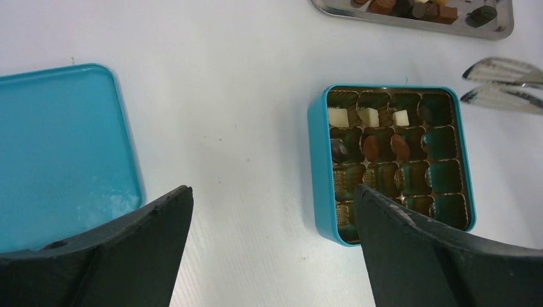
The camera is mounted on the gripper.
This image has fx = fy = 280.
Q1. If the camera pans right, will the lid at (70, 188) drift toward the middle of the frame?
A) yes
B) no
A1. B) no

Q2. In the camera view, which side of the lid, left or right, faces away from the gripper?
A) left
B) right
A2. A) left

